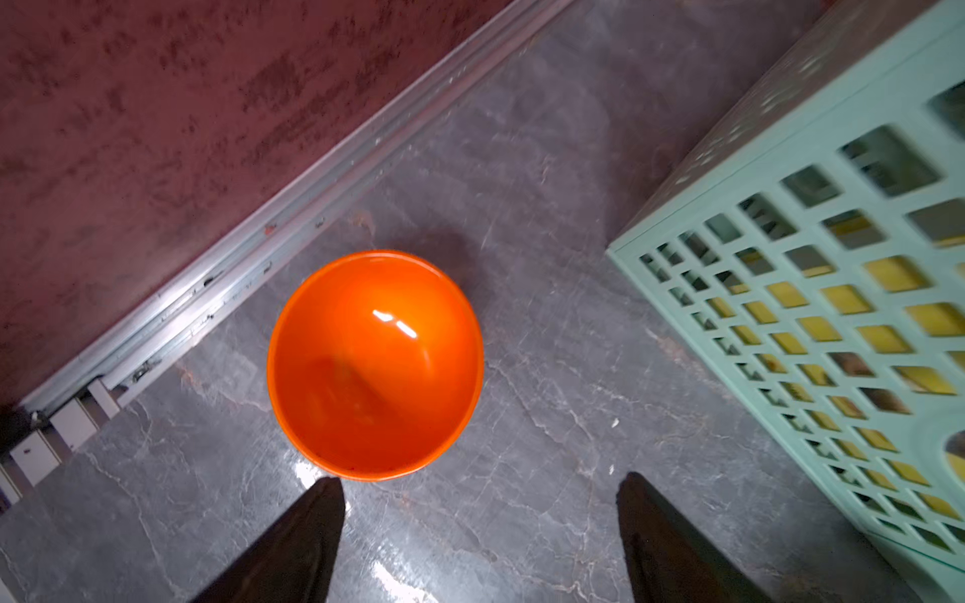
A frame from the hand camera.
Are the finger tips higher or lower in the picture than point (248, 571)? Higher
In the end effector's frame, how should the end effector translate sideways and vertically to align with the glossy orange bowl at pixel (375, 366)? Left 6.7 centimetres / down 4.7 centimetres
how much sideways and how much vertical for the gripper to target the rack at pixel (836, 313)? Right 15.5 centimetres / up 1.7 centimetres
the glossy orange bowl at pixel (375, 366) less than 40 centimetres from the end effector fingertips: Yep
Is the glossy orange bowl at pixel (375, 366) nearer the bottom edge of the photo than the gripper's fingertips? Nope
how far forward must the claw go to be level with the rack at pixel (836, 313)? Roughly 6.6 centimetres
